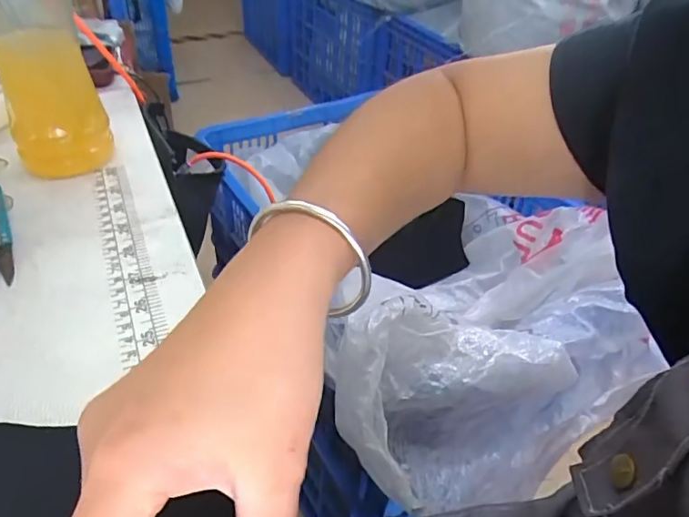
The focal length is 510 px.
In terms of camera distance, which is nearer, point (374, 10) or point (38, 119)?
point (38, 119)

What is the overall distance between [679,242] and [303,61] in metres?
2.47

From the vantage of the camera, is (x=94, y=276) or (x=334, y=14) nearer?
(x=94, y=276)

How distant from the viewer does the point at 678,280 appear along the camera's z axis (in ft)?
0.81

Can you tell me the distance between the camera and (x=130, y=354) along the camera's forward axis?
0.26 m

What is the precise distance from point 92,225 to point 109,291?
68mm

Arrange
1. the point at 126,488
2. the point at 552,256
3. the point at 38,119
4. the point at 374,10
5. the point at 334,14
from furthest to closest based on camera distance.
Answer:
the point at 334,14
the point at 374,10
the point at 552,256
the point at 38,119
the point at 126,488

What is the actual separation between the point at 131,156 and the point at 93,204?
2.63 inches

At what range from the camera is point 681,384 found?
21.6 cm

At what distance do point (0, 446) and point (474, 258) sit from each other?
70.5 centimetres

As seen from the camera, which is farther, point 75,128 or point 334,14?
point 334,14

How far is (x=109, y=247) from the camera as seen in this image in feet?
1.05

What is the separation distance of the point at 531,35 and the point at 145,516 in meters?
1.27

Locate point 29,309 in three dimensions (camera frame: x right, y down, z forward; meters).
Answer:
(-0.179, 0.029, 0.280)

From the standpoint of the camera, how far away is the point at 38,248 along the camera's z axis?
0.31 m

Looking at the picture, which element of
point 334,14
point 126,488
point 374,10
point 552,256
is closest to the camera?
point 126,488

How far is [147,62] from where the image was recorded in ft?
6.26

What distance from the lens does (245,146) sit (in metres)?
0.85

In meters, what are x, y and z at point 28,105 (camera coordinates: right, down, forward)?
(-0.221, -0.107, 0.345)

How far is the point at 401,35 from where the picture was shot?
178.3 cm

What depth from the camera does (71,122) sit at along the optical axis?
36.1 cm

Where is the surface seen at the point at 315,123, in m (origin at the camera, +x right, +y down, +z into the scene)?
(-0.054, -0.246, 0.933)

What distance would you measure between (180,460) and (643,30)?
0.23 metres
